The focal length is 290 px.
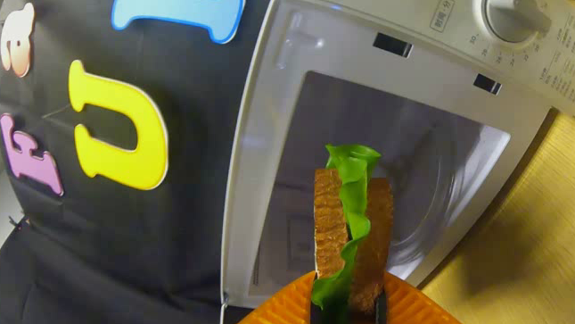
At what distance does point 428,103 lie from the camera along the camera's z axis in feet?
0.510

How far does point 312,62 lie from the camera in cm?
14.1

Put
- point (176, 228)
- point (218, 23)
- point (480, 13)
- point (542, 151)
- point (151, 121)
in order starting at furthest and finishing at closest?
point (176, 228) > point (151, 121) > point (218, 23) > point (542, 151) > point (480, 13)

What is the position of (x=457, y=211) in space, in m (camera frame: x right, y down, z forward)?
(0.164, 0.057, 0.238)

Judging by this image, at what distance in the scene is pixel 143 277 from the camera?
2.482ft

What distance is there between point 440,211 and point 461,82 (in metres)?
0.176

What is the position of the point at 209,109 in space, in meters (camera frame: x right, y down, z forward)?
(-0.148, -0.108, 0.511)

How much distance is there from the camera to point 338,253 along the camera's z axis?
0.112 metres

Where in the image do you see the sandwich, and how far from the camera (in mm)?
(352,232), 114 mm

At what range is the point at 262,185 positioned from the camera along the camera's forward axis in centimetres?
19.3

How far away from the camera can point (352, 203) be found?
0.118 m

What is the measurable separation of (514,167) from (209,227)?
629 millimetres

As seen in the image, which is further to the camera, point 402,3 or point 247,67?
point 247,67

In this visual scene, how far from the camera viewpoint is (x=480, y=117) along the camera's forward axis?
0.529 feet

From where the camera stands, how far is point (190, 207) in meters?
0.628

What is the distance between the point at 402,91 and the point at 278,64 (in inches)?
2.89

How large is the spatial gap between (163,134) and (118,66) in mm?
194

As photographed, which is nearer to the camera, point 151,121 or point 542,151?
point 542,151
